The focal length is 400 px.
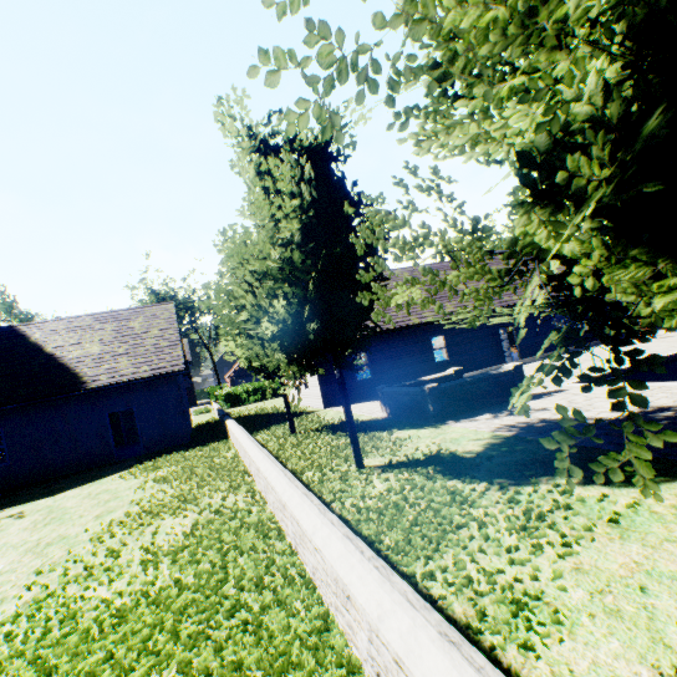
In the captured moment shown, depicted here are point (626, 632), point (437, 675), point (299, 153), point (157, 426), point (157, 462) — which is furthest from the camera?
point (157, 426)

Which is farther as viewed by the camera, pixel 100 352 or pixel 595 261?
pixel 100 352

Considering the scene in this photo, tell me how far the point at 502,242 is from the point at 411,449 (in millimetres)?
68723

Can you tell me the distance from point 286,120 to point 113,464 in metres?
18.5

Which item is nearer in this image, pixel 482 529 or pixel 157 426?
pixel 482 529

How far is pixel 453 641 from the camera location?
6.76 feet

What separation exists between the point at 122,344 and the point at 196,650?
19099mm

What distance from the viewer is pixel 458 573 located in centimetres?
400

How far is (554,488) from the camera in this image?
563 cm

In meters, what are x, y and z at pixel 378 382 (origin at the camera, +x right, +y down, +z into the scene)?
(2.17, 2.49, 21.90)

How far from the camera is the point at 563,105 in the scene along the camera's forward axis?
1699mm

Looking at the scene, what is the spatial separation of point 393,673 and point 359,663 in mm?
832

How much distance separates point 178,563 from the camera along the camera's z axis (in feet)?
18.2

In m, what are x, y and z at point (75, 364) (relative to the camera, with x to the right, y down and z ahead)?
(-12.52, 1.25, 18.33)

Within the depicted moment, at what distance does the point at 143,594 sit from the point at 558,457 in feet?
16.8

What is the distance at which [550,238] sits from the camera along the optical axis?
1.82 meters

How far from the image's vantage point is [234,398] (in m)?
37.2

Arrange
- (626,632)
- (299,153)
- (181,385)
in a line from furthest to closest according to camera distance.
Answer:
(181,385) > (299,153) > (626,632)

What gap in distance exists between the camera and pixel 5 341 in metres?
19.6

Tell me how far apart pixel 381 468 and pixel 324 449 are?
286cm

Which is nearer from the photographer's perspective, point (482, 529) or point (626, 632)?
point (626, 632)

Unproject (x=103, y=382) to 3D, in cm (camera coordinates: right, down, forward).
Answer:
(-1054, 202, 1733)

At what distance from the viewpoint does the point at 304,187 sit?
7173 mm
